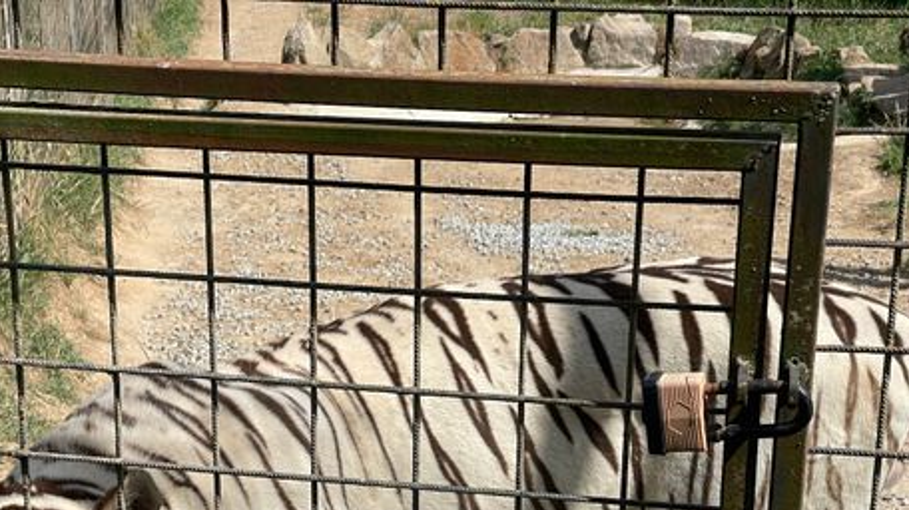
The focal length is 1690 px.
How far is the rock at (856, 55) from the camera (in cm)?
1335.9
